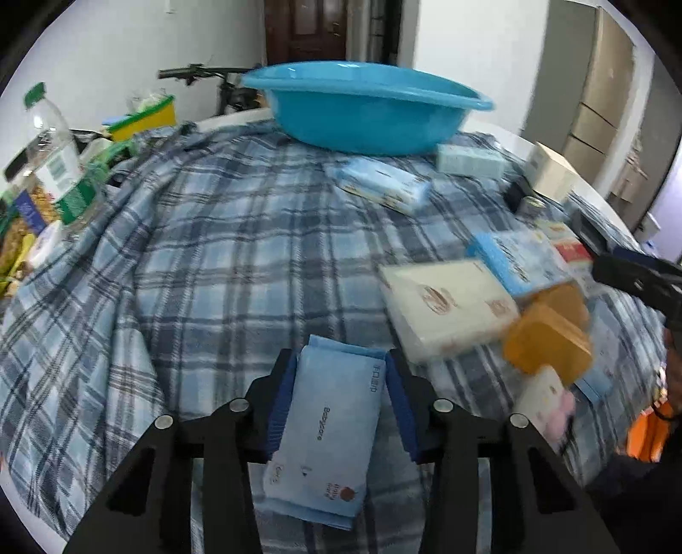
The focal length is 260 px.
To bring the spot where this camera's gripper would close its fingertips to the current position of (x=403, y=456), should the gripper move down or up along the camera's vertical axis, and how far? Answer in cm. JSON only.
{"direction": "down", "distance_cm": 5.0}

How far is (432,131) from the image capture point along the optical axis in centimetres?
23.9

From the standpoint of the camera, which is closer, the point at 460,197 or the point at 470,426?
the point at 470,426

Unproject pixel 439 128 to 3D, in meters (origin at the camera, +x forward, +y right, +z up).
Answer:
(0.235, 0.109, 0.176)

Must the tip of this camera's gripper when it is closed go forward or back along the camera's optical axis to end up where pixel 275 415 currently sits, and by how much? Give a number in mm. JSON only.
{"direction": "back", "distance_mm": 52}

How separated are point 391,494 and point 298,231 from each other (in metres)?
0.189

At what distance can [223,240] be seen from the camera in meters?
0.195

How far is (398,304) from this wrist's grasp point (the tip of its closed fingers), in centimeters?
4.1

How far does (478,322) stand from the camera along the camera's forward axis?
4.97 inches

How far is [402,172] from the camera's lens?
224 millimetres

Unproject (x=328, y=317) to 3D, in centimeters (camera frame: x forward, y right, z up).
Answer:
(15.7, -0.7, -1.8)

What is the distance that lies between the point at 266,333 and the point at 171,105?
49.5 cm

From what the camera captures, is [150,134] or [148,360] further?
[150,134]

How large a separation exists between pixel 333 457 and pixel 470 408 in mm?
82

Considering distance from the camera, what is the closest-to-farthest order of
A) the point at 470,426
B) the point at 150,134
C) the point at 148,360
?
the point at 470,426 < the point at 148,360 < the point at 150,134

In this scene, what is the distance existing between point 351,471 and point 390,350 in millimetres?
57

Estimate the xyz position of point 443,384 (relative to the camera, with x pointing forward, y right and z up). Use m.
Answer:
(0.132, 0.058, -0.055)

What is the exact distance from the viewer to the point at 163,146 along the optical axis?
10.65 inches

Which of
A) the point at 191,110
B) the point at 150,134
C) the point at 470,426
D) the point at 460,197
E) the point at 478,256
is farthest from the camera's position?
the point at 191,110

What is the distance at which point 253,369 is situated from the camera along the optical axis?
13.6cm

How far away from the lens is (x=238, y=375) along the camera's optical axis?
0.436 ft

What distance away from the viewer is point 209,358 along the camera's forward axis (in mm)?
137

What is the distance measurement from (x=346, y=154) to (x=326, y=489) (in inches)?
12.36

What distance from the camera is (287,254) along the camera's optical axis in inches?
7.36

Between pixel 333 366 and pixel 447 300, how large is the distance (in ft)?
0.235

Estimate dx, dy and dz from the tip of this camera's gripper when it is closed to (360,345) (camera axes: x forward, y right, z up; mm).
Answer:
(16, 12, 2)

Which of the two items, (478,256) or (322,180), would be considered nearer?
(478,256)
